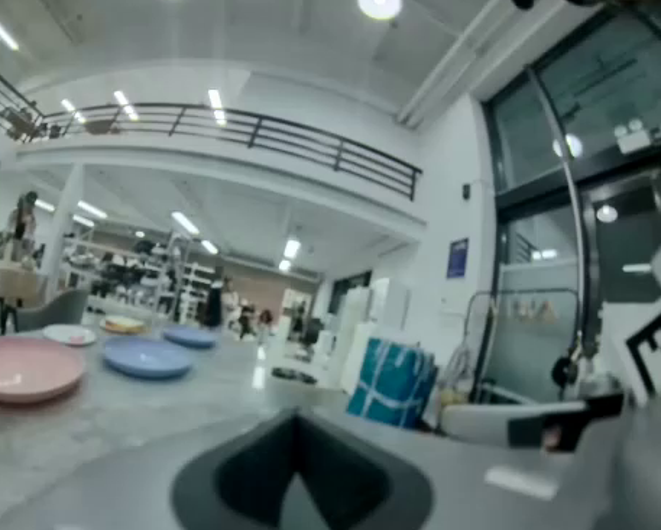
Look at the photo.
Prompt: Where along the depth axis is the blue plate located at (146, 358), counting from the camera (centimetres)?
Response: 42.1 centimetres

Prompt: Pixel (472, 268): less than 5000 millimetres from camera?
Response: Yes

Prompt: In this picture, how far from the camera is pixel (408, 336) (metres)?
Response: 2.874 metres

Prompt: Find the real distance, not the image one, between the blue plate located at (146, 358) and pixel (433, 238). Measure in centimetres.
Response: 325.1 centimetres

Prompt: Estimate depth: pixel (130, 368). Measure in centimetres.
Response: 30.4 centimetres

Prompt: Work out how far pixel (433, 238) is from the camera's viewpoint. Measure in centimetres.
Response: 297.9 centimetres

